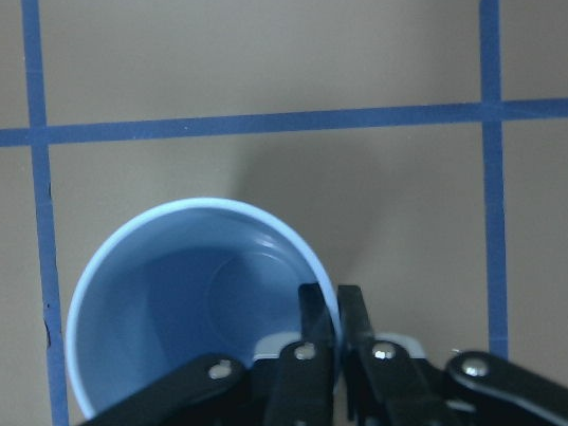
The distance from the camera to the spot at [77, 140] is 26.8 centimetres.
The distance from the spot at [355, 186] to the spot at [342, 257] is 3.8 centimetres.
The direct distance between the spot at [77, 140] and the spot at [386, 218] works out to 17.0 centimetres.
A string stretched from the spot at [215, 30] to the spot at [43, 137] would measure 11.0 centimetres.
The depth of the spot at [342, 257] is 26.1 centimetres.
